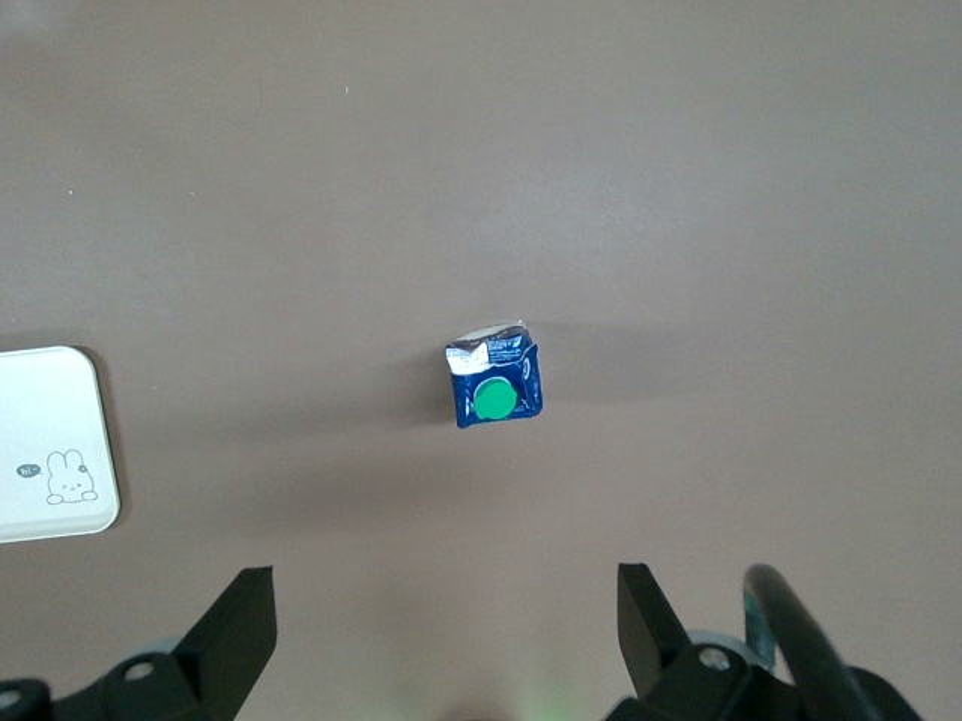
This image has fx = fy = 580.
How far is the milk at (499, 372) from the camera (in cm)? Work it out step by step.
Real size: about 6.9 cm
Opposite edges: (452, 380), (537, 367)
Size in the image = sqrt((537 - 452)^2 + (380 - 367)^2) = 86 px
Distance = focal length * real size / size in the image = 580 * 6.9 / 86 = 46.5 cm
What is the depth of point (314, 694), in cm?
70.8
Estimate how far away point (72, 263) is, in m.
0.646
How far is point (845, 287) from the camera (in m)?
0.636
